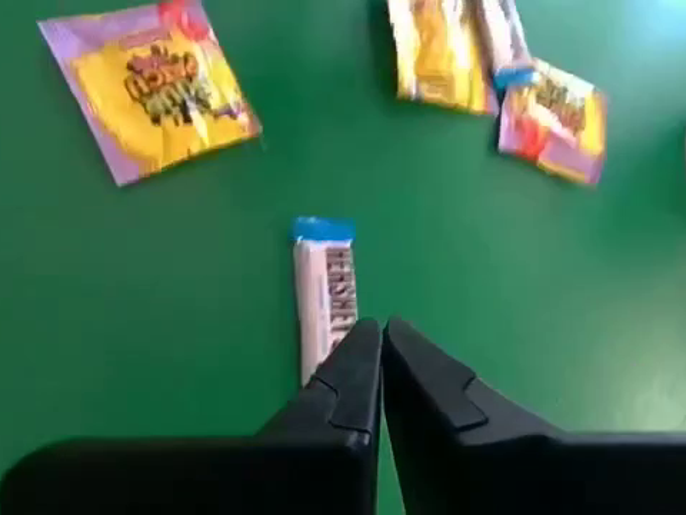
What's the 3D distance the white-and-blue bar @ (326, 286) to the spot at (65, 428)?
The distance is about 0.127 m.
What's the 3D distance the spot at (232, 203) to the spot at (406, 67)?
The distance is about 0.129 m.
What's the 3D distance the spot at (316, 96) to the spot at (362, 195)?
The distance is about 0.061 m.
